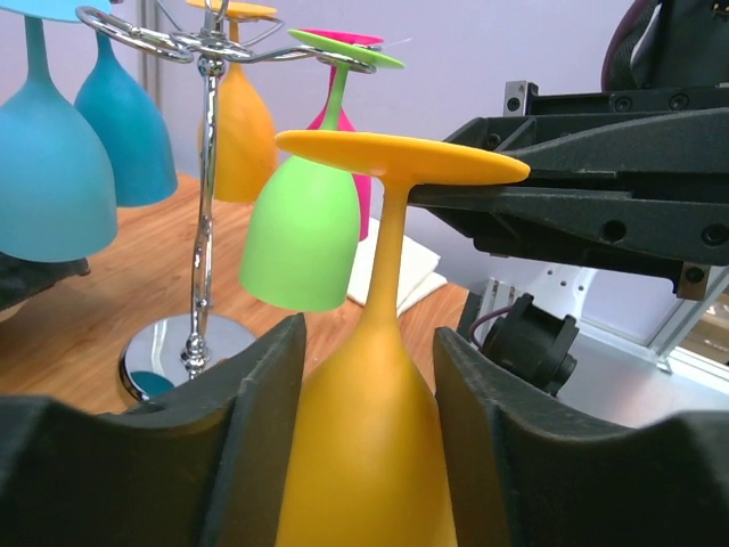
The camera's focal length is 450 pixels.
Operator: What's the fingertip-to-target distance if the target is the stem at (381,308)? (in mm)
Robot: 17
